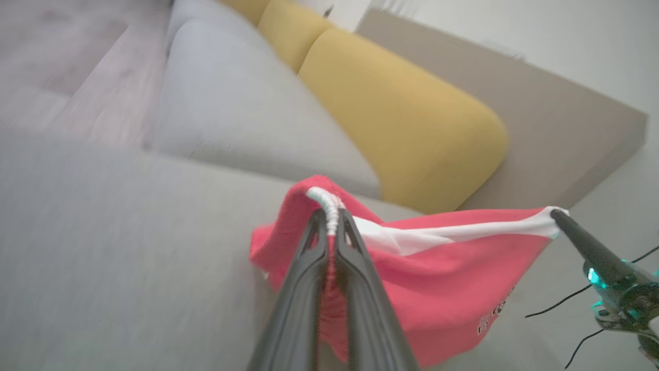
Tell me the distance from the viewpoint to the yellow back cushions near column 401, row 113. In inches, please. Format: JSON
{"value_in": 32.4}
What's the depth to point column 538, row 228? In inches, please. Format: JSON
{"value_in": 8.4}
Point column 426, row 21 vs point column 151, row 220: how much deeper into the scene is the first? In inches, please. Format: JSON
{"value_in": 52.1}
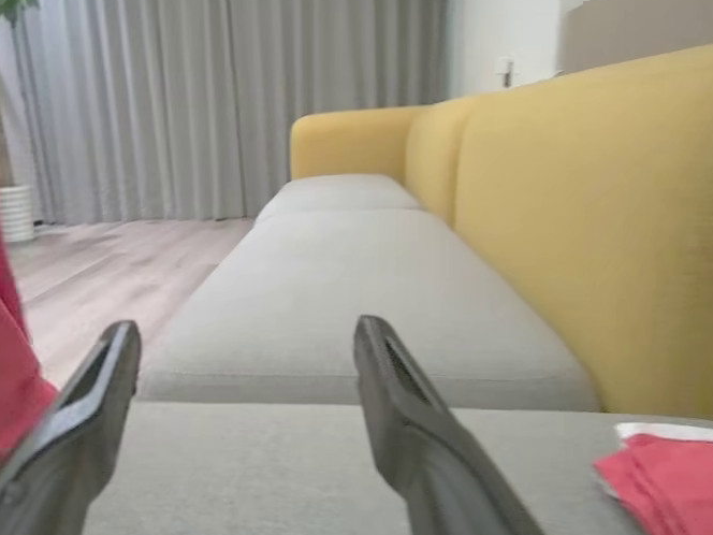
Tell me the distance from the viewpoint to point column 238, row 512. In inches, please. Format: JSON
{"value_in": 12.2}
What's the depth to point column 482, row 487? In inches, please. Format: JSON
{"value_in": 2.9}
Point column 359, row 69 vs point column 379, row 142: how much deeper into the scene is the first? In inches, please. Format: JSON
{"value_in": 31.3}
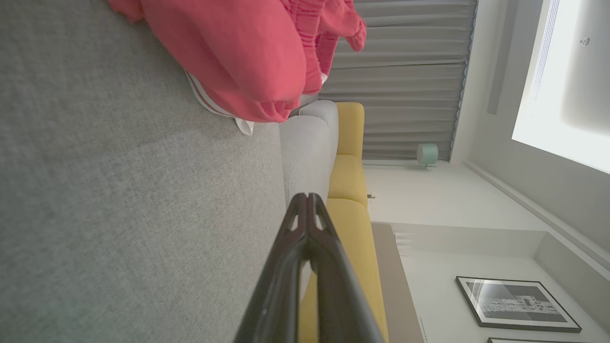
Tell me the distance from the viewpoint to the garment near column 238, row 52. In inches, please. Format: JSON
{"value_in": 3.5}
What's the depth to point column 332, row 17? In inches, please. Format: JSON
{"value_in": 5.5}
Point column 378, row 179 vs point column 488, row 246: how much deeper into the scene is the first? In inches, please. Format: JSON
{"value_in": 40.7}
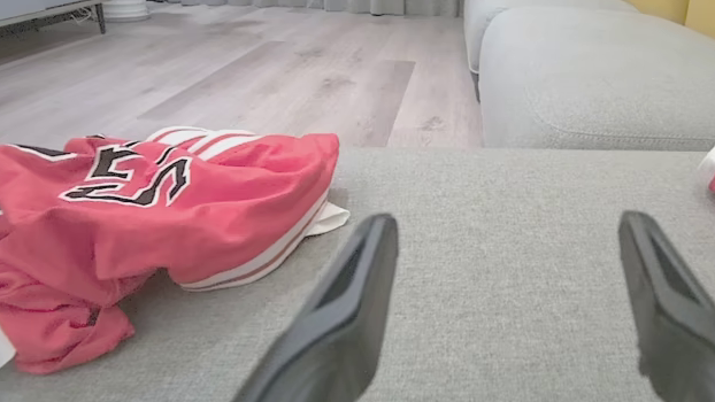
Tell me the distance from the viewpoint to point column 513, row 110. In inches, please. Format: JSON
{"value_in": 32.4}
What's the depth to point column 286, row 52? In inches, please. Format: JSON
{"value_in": 102.9}
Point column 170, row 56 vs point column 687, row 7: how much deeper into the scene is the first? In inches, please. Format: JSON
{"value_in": 38.0}
